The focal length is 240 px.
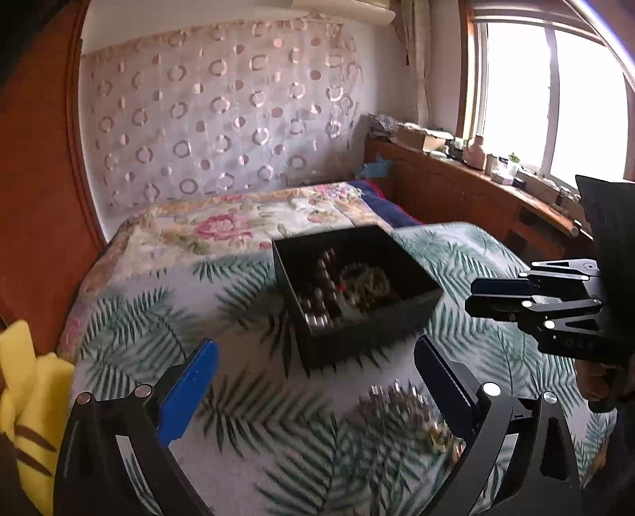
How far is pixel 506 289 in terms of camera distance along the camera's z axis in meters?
0.153

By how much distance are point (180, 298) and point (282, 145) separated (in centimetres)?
189.2

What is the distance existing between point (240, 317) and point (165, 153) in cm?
190.7

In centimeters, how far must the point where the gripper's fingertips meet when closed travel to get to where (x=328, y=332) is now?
3.5

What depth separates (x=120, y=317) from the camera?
0.221 m

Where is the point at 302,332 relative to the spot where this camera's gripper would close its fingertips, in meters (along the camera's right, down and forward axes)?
(-0.011, 0.014, 0.055)

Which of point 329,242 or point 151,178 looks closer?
point 329,242

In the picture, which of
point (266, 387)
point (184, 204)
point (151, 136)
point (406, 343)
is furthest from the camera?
point (151, 136)

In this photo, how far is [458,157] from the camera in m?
1.469

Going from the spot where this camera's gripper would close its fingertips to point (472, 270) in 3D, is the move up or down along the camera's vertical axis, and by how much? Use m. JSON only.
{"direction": "up", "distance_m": 0.034}

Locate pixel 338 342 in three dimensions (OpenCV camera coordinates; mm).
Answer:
(16, 54, 177)

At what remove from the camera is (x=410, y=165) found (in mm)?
1614

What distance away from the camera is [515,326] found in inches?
8.82

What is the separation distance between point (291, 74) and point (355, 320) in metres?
2.055

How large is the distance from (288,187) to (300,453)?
83.38 inches

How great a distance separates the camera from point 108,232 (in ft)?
5.093

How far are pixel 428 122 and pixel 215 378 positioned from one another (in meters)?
2.311

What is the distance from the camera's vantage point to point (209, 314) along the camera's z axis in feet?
0.785

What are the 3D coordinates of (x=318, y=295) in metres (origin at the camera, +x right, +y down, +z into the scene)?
(0.001, 0.025, 0.234)

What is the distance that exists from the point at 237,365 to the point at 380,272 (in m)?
0.186

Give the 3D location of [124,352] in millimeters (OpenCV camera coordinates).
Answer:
(-203, 86, 186)

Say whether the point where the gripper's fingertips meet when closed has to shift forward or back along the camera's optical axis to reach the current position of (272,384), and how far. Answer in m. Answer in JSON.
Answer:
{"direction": "forward", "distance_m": 0.053}

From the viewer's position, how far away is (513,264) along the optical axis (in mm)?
327

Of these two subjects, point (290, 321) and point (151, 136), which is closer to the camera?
point (290, 321)

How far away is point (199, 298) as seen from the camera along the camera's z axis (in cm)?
25.8

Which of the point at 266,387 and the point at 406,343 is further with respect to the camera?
the point at 406,343

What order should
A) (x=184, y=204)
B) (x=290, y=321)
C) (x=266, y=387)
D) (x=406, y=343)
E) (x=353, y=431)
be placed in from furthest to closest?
(x=184, y=204) → (x=290, y=321) → (x=406, y=343) → (x=266, y=387) → (x=353, y=431)
